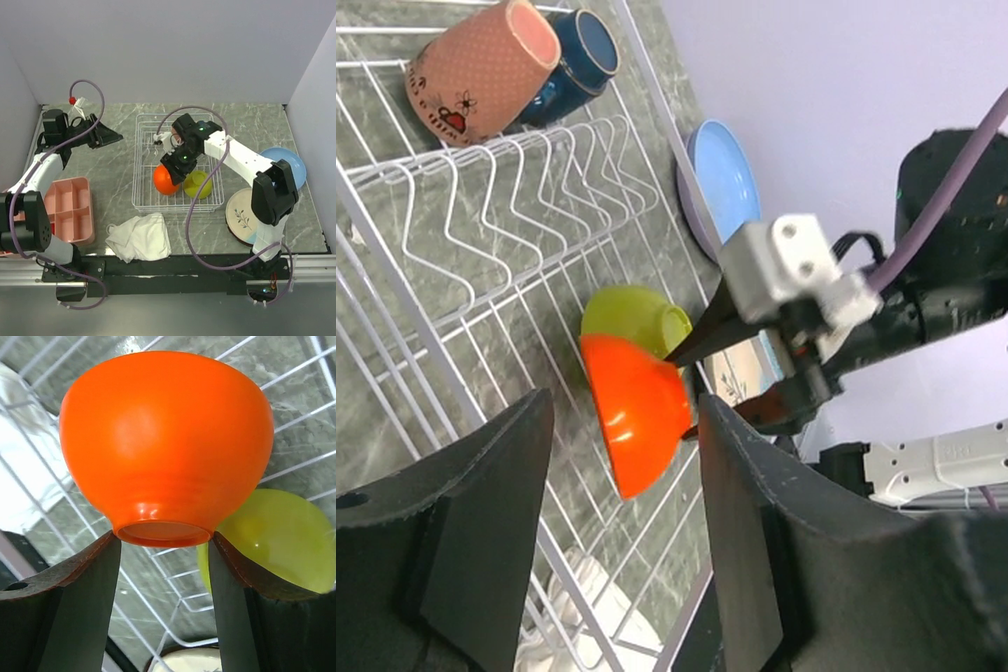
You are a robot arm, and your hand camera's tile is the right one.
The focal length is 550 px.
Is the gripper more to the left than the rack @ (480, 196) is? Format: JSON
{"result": false}
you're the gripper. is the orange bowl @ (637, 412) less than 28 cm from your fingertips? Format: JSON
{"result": true}
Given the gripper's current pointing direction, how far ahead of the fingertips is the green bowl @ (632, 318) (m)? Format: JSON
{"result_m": 0.212}
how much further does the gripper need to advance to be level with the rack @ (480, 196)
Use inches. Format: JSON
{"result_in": 10.7}
